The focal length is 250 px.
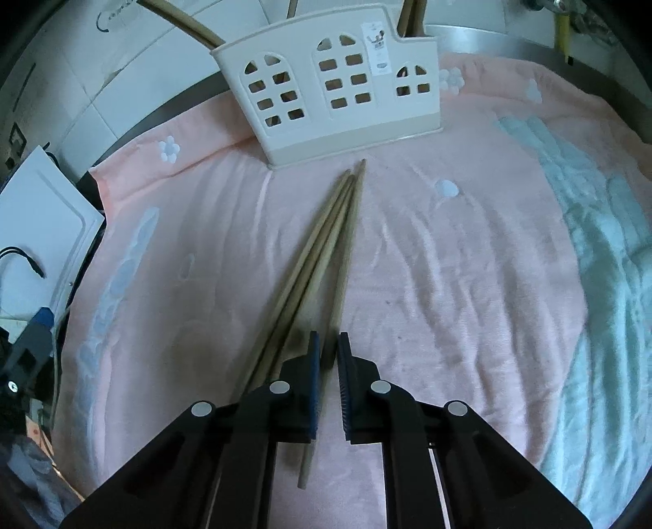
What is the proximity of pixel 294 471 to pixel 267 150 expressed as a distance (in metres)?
0.261

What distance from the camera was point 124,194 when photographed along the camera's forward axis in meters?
0.329

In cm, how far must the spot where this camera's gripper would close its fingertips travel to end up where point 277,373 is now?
3.2

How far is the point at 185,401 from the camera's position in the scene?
0.445 ft

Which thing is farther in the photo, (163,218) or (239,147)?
(239,147)

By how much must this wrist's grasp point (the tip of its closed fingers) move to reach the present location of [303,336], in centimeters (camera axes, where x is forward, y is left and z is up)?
(0.9, 1.3, 0.3)

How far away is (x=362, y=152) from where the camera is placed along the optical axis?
21.7 centimetres

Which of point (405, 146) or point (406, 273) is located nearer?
point (406, 273)

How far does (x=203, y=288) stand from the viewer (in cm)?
18.1

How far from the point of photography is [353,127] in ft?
0.666

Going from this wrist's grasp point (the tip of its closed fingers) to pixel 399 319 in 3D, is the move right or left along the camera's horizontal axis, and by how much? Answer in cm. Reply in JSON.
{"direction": "right", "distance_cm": 4.0}

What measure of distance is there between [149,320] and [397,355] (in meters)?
0.204

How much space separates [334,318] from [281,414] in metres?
0.074

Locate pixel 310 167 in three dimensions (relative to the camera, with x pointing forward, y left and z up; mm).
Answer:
(223, 14, 104)

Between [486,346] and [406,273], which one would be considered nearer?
[486,346]

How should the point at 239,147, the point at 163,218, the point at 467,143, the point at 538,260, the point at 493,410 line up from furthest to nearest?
the point at 239,147 > the point at 163,218 > the point at 467,143 > the point at 538,260 > the point at 493,410

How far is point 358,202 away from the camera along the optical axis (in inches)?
7.17

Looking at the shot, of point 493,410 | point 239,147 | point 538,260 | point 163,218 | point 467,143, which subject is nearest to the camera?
point 493,410

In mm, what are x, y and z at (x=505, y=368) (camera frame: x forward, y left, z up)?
(99, -94, -47)

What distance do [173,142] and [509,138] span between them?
44.6 cm

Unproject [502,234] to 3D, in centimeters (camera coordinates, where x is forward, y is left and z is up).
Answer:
(13.7, -12.0, 2.9)

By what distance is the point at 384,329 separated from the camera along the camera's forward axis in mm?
130

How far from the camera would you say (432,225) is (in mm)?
156

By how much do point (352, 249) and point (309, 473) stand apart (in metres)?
0.137

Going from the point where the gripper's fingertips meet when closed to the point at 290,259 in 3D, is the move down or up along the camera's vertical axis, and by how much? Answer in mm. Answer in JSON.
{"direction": "up", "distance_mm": 49}

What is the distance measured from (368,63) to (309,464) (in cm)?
28.0

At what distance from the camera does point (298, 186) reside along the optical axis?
21.2 cm
